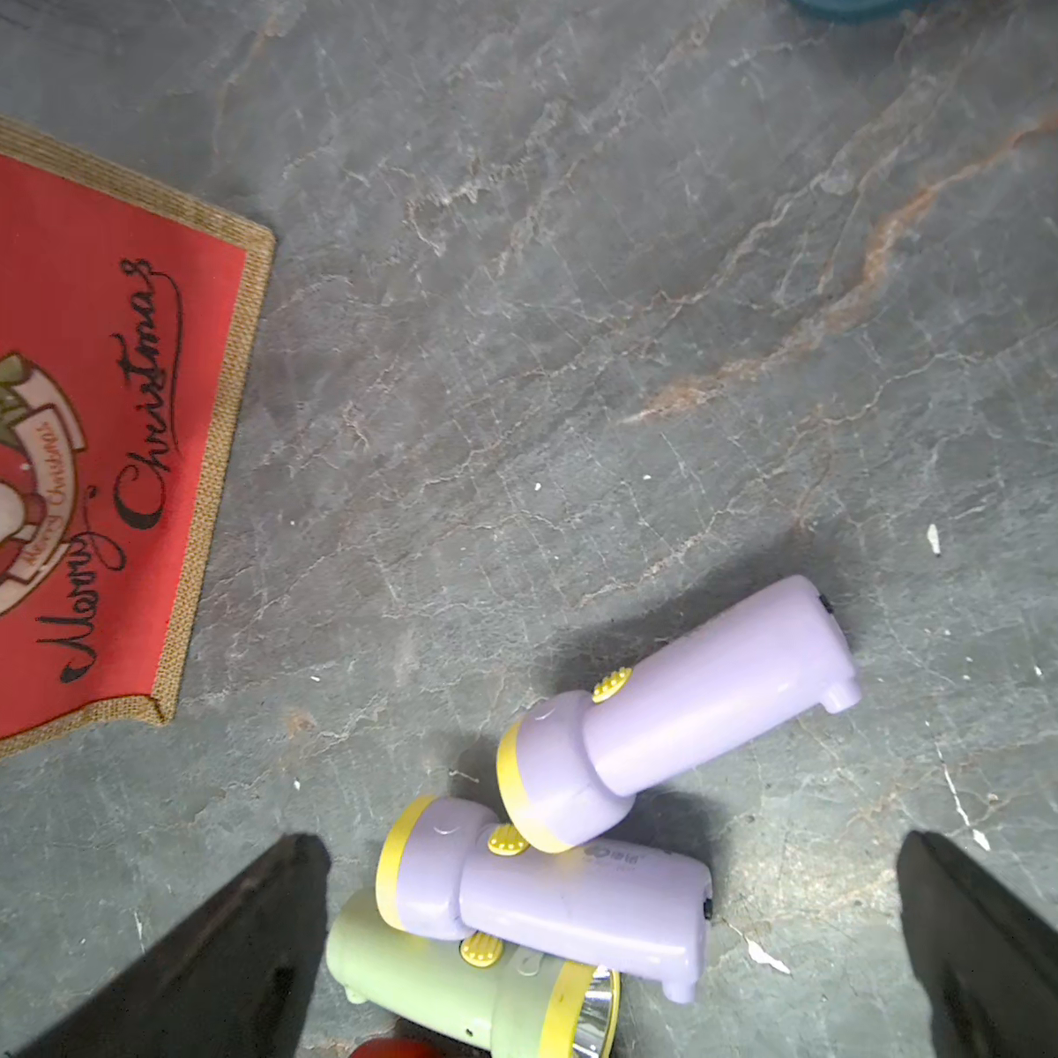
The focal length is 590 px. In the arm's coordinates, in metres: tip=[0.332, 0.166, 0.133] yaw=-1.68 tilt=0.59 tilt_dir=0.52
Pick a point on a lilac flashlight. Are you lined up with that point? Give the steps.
Lilac flashlight: pixel (748, 670)
Where the gripper would land: (728, 708)
Error right in the image: about 0.006 m
Error up in the image: about 0.012 m
Image right, in the arm's axes = (cos(yaw), sin(yaw)) = (cos(-1.68), sin(-1.68)) = (-0.109, -0.994)
Image up, in the arm's axes = (-sin(yaw), cos(yaw)) = (0.994, -0.109)
Move = error right * image right + error up * image up = 0.006 * (-0.109, -0.994) + 0.012 * (0.994, -0.109) = (0.011, -0.007) m
Goal = tip + move = (0.332, 0.166) + (0.011, -0.007) = (0.343, 0.159) m
Distance to move = sqrt(0.011^2 + (-0.007)^2) = 0.013 m
Lined up (within 0.02 m)? 0.013 < 0.02, so yes
